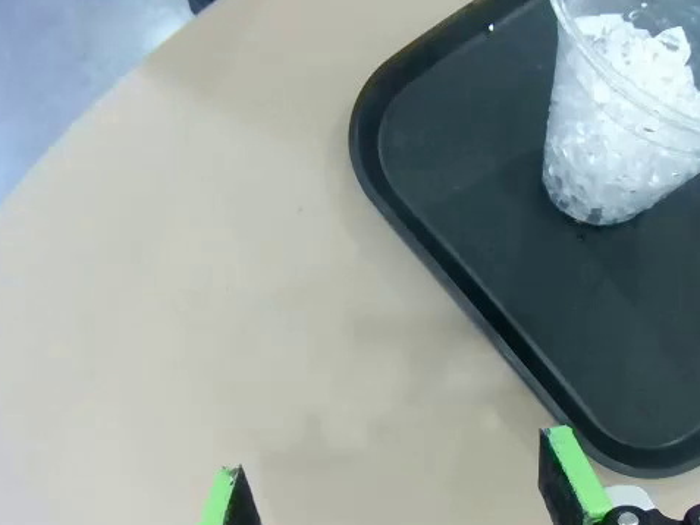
The camera sees the taller cup at 642,98 at a depth of 4.7 inches.
Taking depth into account, the taller cup at 642,98 and the tray at 465,244 are 6.0 inches apart.
The spot at pixel 55,480 lies at a distance from the spot at pixel 341,123 of about 11.5 inches.
